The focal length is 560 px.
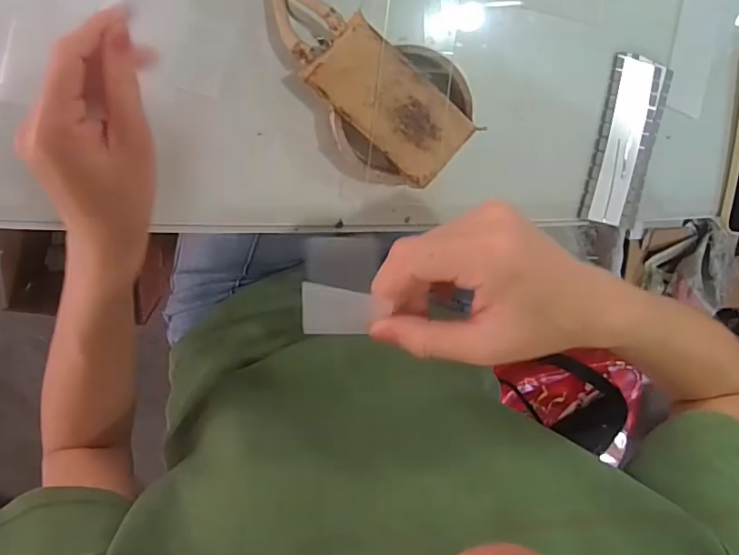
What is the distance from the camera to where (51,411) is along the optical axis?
33.2 centimetres

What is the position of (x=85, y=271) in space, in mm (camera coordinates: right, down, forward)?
(-155, 2, 279)

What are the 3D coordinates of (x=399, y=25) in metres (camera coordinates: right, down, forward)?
(0.020, -0.161, 0.333)

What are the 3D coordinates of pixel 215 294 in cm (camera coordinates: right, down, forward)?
(-14.3, 1.8, 50.8)

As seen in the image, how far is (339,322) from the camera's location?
31.2cm

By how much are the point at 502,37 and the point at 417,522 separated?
12.09 inches

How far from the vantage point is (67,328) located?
307mm

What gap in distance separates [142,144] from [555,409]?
0.79 meters

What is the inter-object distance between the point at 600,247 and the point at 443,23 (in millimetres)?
741

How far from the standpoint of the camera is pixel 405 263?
25.6cm

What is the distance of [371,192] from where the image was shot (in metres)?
0.38

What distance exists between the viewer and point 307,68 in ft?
1.02

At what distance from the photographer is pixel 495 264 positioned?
0.25 m

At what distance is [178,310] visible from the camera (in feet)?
1.72

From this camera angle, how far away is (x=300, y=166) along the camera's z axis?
0.36 metres
